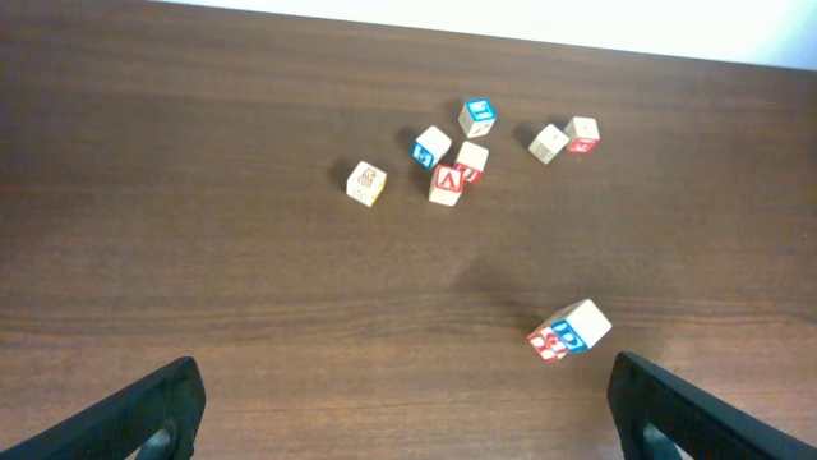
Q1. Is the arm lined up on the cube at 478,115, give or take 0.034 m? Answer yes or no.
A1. no

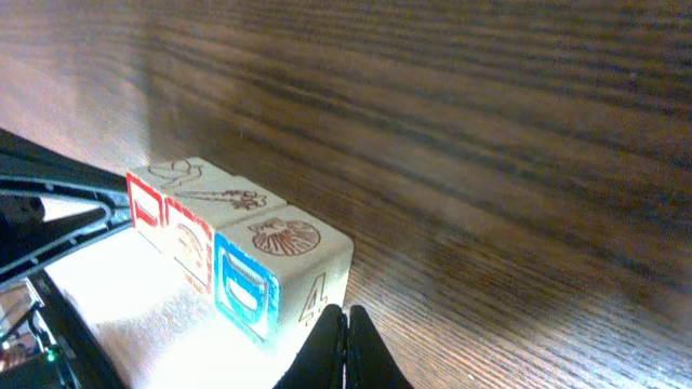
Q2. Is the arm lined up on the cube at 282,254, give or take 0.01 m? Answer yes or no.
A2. no

